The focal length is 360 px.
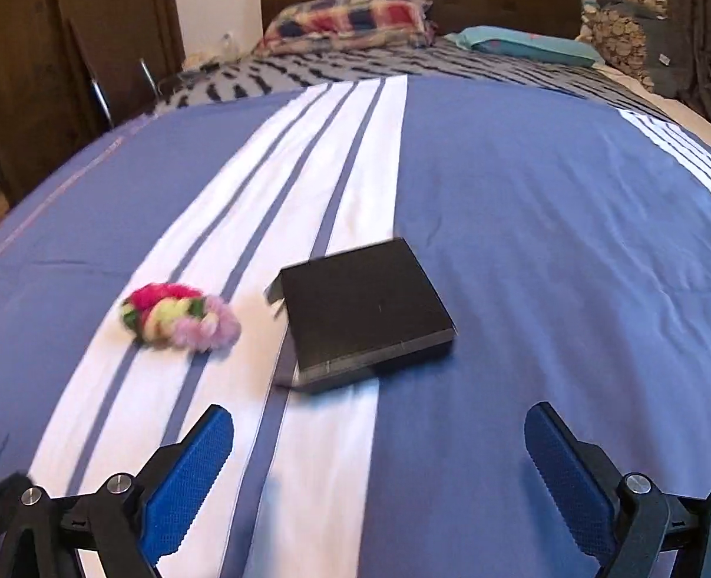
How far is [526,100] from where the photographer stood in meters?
0.516

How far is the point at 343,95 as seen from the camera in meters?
0.569

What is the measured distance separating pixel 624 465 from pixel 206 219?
34.1 cm

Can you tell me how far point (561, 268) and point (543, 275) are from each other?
1.7cm

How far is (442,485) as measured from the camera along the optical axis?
0.401ft

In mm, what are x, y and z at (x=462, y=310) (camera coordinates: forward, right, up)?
(189, 57, -11)

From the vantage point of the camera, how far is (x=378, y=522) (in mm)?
115

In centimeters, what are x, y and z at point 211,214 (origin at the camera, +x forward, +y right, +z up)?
(30.6, -13.0, 6.8)

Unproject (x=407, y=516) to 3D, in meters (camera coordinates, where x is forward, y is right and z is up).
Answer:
(0.115, 0.018, -0.084)

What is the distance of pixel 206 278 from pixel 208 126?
1.409ft

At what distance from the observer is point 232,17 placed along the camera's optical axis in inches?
55.42

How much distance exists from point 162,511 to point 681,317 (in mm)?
285

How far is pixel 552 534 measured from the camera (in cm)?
9.8

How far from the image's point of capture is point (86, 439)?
15.1 centimetres

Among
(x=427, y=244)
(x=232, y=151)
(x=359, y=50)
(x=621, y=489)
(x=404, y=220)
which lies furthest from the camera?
(x=359, y=50)

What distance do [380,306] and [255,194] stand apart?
0.207 metres

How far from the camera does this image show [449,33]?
121.2 centimetres

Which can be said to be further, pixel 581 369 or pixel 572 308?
pixel 572 308

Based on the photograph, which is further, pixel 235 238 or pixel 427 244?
pixel 235 238

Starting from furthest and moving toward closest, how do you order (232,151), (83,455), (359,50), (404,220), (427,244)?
(359,50) → (232,151) → (404,220) → (427,244) → (83,455)

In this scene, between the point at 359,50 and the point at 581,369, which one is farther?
the point at 359,50

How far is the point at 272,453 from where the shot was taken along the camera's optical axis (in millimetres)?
142

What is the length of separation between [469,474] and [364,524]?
0.045m
